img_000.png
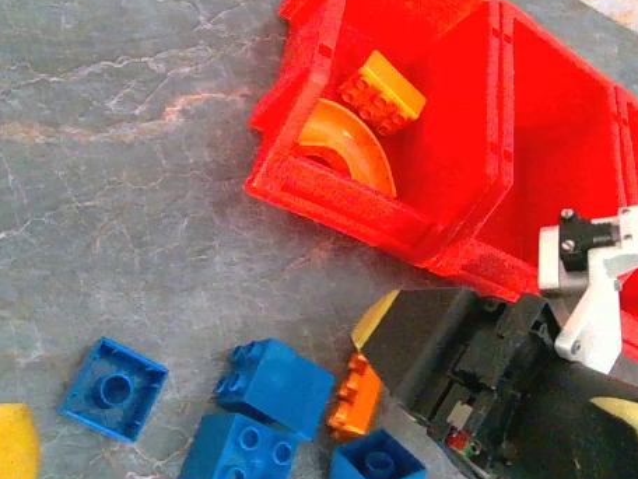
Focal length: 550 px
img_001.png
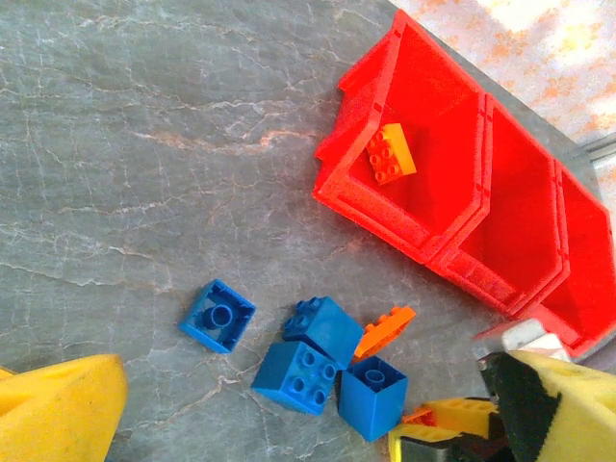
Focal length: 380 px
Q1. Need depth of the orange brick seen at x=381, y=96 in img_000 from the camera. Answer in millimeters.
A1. about 342 mm

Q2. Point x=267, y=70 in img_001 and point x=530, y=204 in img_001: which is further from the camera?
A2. point x=530, y=204 in img_001

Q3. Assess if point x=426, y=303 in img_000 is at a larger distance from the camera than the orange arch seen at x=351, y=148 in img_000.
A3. nope

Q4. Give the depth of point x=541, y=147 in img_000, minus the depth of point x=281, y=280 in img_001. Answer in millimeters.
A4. 163 mm

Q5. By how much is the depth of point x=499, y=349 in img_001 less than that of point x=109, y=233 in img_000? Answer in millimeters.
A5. 59 mm

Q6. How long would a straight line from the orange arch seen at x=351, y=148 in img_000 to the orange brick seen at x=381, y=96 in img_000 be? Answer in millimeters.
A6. about 41 mm

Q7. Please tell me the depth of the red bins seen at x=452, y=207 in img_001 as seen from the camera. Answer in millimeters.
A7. about 312 mm

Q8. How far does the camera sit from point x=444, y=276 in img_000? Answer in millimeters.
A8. about 352 mm

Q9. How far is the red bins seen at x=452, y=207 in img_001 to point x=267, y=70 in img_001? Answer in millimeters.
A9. about 196 mm

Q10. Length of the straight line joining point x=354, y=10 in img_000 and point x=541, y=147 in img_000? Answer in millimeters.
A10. about 185 mm

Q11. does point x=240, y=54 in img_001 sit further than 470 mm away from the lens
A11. nope

